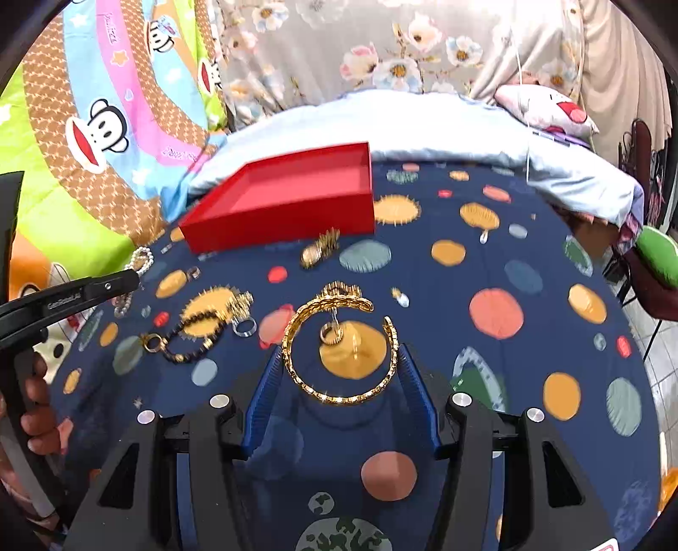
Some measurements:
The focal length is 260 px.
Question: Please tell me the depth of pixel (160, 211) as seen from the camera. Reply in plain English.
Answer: The distance from the camera to pixel (160, 211) comes out to 17 inches.

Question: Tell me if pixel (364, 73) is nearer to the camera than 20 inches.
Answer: no

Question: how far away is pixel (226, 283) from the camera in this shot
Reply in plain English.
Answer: Pixel (226, 283) is at a depth of 10 inches.

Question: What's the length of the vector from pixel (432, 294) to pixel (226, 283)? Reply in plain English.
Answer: The estimated distance from pixel (226, 283) to pixel (432, 294) is 8 inches.

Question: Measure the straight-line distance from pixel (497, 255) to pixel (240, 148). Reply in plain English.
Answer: The distance from pixel (497, 255) to pixel (240, 148) is 26 inches.

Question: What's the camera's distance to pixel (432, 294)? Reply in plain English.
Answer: Pixel (432, 294) appears at a camera distance of 8 inches.

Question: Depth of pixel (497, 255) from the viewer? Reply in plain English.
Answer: The camera depth at pixel (497, 255) is 9 inches.

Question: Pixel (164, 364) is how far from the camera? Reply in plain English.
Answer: The range from the camera to pixel (164, 364) is 7 inches.

